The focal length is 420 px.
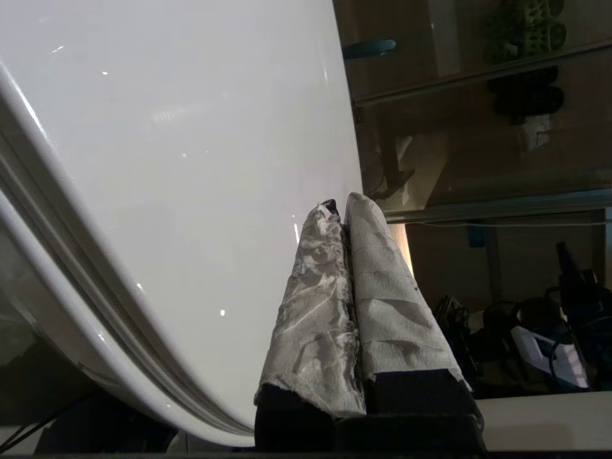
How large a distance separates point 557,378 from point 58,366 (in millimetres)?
744

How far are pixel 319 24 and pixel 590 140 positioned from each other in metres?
1.239

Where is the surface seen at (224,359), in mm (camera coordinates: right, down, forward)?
(-53, 86, 270)

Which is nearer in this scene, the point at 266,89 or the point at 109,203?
the point at 109,203

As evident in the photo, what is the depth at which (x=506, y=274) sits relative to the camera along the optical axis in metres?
1.233

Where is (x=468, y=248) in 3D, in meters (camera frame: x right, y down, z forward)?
(0.497, 0.058, 1.256)

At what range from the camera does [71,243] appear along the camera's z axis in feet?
0.624

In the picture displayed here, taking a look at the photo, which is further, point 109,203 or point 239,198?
point 239,198

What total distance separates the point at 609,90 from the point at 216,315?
57.62 inches

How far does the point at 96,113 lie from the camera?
0.198 metres

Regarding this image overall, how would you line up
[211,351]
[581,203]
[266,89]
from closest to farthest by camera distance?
[211,351] < [266,89] < [581,203]

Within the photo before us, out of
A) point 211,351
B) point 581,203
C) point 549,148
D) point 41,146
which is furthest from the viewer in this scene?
point 549,148

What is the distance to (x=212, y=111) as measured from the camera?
10.74 inches

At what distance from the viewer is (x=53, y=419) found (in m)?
0.593

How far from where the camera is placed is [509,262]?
3.998 feet

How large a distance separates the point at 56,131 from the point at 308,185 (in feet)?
0.782

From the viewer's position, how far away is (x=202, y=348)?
9.92 inches

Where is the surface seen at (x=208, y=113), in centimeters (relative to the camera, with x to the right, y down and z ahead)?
(-6.3, -7.5, 26.9)

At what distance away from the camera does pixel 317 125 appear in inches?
16.34

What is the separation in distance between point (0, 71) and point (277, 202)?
20.7 cm

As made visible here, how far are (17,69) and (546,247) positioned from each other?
4.219 feet

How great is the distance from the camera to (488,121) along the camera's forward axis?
1431mm

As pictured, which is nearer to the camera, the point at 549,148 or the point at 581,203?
the point at 581,203
